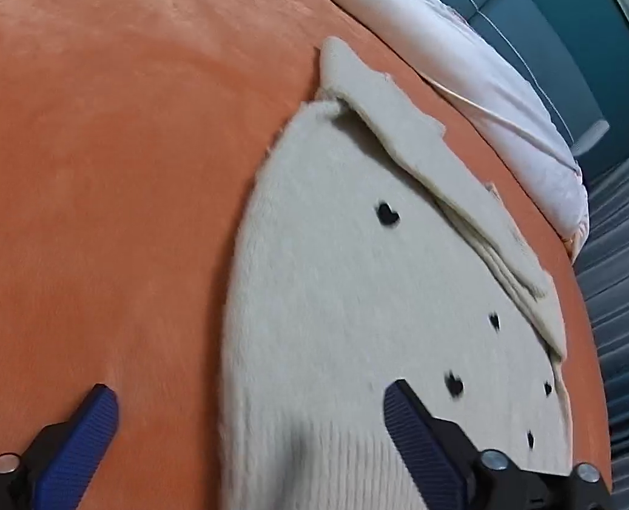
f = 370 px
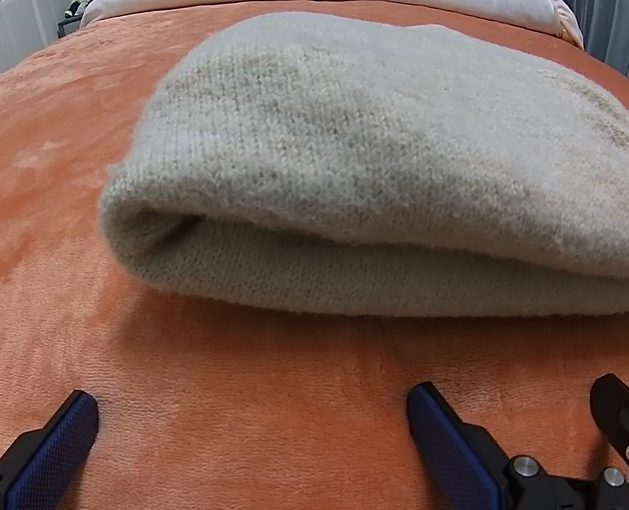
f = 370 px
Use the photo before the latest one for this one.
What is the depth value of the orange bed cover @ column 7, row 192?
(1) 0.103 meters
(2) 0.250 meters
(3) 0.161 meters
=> 1
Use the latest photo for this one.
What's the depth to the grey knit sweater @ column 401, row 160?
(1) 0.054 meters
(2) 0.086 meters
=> 2
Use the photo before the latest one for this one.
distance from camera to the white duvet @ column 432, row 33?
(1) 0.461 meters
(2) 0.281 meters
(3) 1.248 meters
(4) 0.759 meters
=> 4
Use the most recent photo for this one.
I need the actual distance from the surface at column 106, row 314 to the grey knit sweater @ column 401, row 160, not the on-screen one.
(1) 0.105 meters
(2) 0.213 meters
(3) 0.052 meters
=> 1
